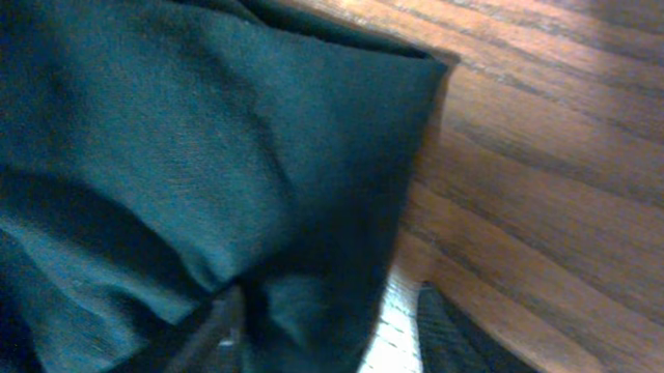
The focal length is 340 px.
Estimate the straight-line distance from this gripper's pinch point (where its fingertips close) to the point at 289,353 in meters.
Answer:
0.028

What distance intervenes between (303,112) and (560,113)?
0.069m

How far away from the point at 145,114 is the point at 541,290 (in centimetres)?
13.4

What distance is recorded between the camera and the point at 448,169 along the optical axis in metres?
0.095

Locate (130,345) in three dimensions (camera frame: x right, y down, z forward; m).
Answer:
(-0.075, 0.061, 0.126)

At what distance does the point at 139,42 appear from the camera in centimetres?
11.1

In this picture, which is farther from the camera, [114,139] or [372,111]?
[114,139]

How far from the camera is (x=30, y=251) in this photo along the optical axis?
131mm

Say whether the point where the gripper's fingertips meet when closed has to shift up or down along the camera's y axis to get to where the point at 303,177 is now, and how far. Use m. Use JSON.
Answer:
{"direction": "up", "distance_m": 0.037}

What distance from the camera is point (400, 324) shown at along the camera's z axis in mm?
103

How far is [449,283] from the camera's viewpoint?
0.322ft

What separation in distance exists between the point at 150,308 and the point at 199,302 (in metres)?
0.022

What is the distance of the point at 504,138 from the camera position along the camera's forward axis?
9.1cm

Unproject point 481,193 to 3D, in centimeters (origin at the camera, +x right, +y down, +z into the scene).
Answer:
(4.3, 0.2, 9.3)

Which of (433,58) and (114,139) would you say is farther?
(114,139)

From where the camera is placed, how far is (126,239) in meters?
0.122

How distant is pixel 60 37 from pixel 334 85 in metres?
0.104

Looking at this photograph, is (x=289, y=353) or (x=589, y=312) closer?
(x=589, y=312)

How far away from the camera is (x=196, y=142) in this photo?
10.9cm

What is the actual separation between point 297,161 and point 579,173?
0.251 feet

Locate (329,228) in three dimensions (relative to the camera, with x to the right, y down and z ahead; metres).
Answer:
(0.000, 0.013, 0.103)

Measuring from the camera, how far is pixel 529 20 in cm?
8.6

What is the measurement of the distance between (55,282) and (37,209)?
0.029m

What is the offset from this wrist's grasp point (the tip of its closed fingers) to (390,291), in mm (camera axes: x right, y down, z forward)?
(19, -2, 9)

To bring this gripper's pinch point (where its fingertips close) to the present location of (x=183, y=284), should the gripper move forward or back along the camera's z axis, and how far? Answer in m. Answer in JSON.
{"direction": "forward", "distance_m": 0.023}
